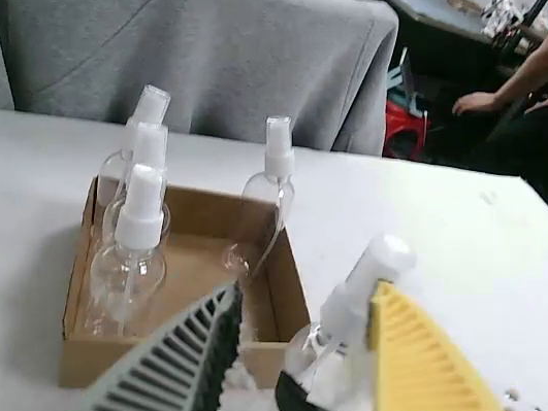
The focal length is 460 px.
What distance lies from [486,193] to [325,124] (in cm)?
28.3

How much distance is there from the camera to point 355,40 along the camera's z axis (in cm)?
55.7

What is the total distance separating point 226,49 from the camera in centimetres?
53.4

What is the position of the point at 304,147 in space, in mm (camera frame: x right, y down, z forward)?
(45, -83, 666)

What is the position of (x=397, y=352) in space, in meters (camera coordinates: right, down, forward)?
(0.025, 0.030, 0.094)

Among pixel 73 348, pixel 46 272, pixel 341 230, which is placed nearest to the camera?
pixel 73 348

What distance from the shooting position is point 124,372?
0.285 ft

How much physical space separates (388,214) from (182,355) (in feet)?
1.702

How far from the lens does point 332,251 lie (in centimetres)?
49.2

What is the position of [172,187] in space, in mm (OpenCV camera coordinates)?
(-90, -16, 414)

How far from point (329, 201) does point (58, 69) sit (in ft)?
1.114

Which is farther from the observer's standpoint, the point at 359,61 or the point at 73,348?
the point at 359,61

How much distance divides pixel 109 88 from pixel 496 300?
49.1 cm

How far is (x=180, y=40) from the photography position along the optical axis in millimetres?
508

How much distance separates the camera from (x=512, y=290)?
52.6 cm

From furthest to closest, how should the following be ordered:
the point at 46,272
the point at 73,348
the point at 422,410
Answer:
the point at 46,272 → the point at 73,348 → the point at 422,410

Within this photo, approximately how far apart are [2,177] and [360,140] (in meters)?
0.447

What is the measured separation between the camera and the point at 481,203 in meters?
0.683

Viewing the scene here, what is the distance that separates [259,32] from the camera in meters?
0.526

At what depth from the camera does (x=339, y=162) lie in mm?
662

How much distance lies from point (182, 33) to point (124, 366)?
473 millimetres

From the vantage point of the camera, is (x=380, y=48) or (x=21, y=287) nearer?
(x=21, y=287)

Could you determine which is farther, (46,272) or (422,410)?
(46,272)
